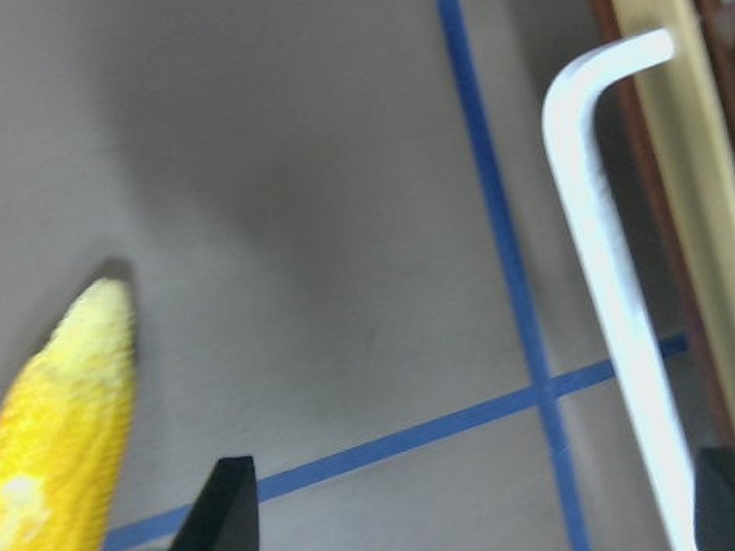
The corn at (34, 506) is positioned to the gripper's left.
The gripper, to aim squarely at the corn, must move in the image down.
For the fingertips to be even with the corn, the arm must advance 83mm.
